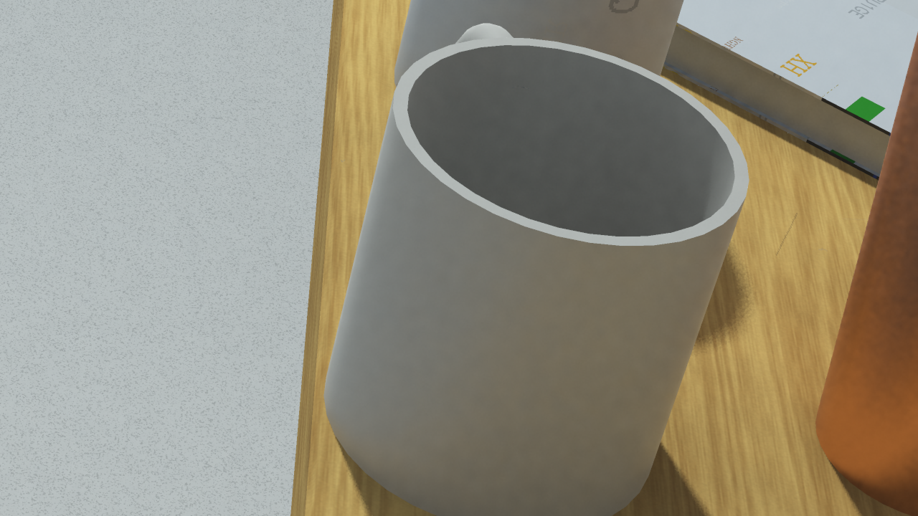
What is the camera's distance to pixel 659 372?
1.616ft

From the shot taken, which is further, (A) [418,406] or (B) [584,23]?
(B) [584,23]

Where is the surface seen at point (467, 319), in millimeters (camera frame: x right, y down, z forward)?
(2, 12, 476)

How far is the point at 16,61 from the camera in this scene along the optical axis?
219.4 centimetres

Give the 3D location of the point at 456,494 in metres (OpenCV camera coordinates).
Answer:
(-0.001, 0.049, 0.499)

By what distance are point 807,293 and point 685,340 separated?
115 millimetres

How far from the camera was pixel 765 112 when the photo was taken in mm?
667

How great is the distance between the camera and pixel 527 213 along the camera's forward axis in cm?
54.3

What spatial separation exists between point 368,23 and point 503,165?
0.456 ft

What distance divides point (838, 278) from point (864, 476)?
3.29 inches

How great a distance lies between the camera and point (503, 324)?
18.64 inches

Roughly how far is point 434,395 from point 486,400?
0.037 ft

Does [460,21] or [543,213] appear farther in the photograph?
[460,21]

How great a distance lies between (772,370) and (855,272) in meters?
0.047

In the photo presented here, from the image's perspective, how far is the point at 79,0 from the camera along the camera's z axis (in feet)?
7.560

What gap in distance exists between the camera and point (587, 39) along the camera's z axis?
0.588 metres

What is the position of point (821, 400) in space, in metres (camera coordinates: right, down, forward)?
(0.083, 0.033, 0.555)

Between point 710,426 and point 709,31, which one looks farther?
point 709,31

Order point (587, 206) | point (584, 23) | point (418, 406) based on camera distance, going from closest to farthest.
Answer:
1. point (418, 406)
2. point (587, 206)
3. point (584, 23)

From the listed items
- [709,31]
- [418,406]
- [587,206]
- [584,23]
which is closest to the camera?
[418,406]

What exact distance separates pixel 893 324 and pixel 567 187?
0.256ft

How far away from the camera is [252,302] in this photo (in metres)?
1.979

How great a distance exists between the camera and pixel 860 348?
529mm
